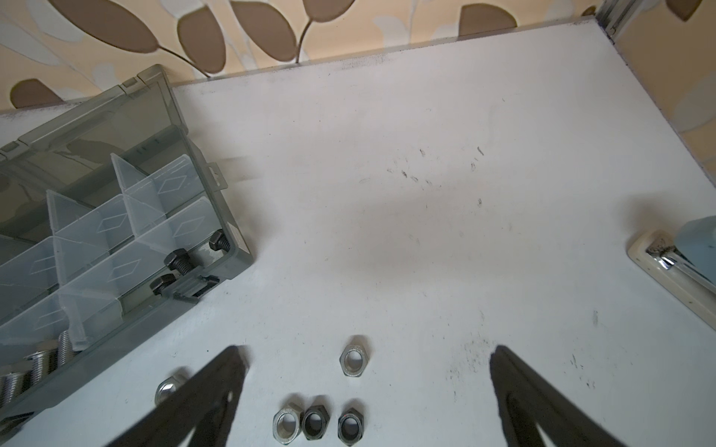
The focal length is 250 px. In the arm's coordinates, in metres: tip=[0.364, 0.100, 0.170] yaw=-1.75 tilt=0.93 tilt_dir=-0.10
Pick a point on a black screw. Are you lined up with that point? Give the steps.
Black screw: at (177, 261)
Going straight down, the gripper lands at: (383, 357)
Gap right in the picture ~ -0.224 m
Gap up in the picture ~ 0.085 m
Picture right, in the arm's axes = (cos(yaw), sin(yaw)) = (cos(-1.75), sin(-1.75)) = (-0.178, -0.984)
Picture up, in the arm's axes = (-sin(yaw), cos(yaw)) = (0.984, -0.178)
Move = gap right * picture right + gap up * picture up = -0.224 * (-0.178, -0.984) + 0.085 * (0.984, -0.178) = (0.124, 0.205) m
Goal = tip + move = (0.364, 0.100) + (0.124, 0.205) = (0.488, 0.305) m
Length of the move = sqrt(0.124**2 + 0.205**2) = 0.240 m
Lined up (within 0.02 m)? 0.240 >= 0.02, so no
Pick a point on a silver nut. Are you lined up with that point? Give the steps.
Silver nut: at (287, 419)
Going straight down, the gripper lands at: (383, 357)
Gap right in the picture ~ -0.087 m
Gap up in the picture ~ -0.047 m
Picture right, in the arm's axes = (cos(yaw), sin(yaw)) = (cos(-1.75), sin(-1.75)) = (-0.178, -0.984)
Picture up, in the arm's axes = (-sin(yaw), cos(yaw)) = (0.984, -0.178)
Move = gap right * picture right + gap up * picture up = -0.087 * (-0.178, -0.984) + (-0.047) * (0.984, -0.178) = (-0.031, 0.094) m
Goal = tip + move = (0.364, 0.100) + (-0.031, 0.094) = (0.333, 0.194) m
Length of the move = sqrt((-0.031)**2 + 0.094**2) = 0.099 m
Lined up (within 0.02 m)? 0.099 >= 0.02, so no
